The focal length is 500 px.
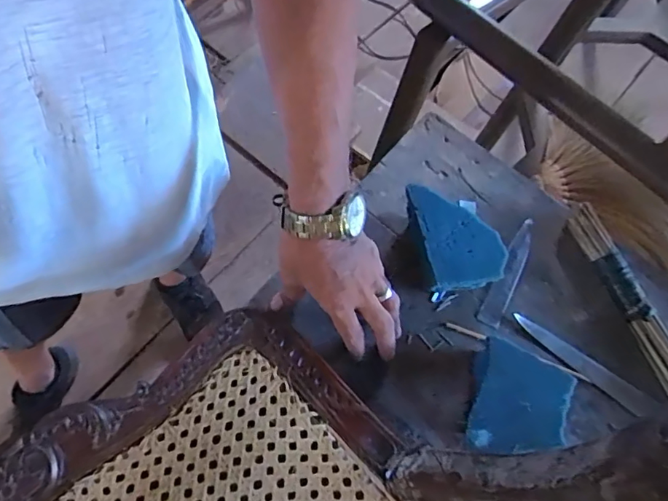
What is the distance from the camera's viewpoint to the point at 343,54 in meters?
0.38

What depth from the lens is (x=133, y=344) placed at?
1136mm

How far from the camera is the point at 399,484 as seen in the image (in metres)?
0.40

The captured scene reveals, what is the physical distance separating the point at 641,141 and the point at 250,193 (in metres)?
0.92

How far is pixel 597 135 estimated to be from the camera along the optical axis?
0.63m

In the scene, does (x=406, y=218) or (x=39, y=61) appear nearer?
(x=39, y=61)

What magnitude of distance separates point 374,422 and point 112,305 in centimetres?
89.2

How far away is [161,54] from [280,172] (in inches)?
43.50

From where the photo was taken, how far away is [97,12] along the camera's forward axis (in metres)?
0.24

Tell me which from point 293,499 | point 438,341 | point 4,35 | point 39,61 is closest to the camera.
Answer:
point 4,35

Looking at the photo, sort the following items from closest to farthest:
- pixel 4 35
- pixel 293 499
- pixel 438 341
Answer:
pixel 4 35 < pixel 293 499 < pixel 438 341

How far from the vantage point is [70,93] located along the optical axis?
27.6 cm

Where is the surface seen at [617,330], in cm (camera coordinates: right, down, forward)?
(29.3, 8.3, 54.8)

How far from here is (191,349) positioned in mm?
474

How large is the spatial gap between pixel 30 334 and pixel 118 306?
1.609ft

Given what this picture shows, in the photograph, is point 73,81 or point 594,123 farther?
point 594,123

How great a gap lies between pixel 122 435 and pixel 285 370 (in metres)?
0.16

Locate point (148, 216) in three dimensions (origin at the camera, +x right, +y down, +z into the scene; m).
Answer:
(-0.172, -0.031, 0.452)

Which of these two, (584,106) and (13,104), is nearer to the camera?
(13,104)

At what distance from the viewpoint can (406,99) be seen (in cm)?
79.5

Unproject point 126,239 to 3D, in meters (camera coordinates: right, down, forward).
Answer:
(-0.198, -0.011, 0.464)

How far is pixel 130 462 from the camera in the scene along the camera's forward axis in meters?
0.43

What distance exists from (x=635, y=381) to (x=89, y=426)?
536 millimetres
